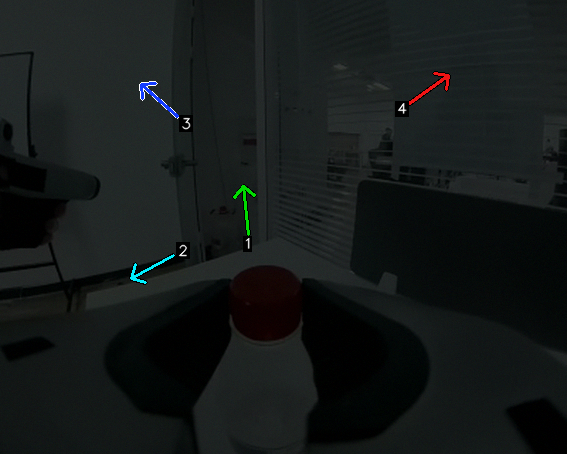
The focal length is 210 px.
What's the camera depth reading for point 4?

Depth: 31 cm.

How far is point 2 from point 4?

I get 229 cm.

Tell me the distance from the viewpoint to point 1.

That's 199 cm.

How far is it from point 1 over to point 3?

Around 127 cm.

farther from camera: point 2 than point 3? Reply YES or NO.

YES

